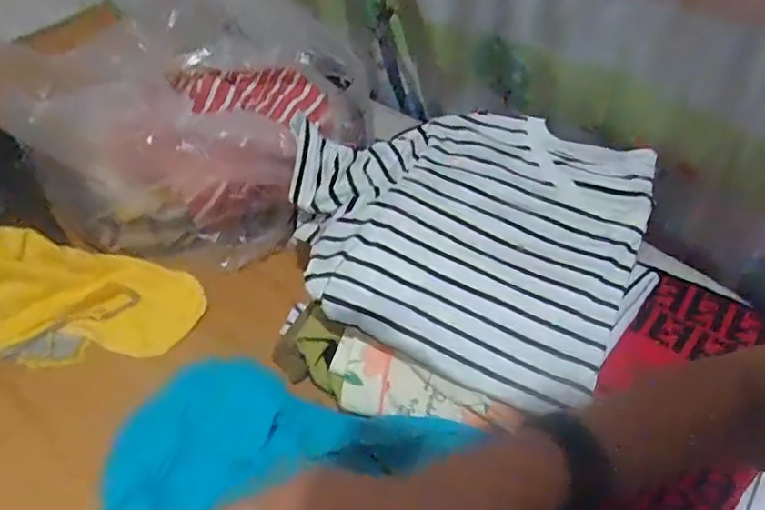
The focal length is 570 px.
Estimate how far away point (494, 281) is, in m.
0.493
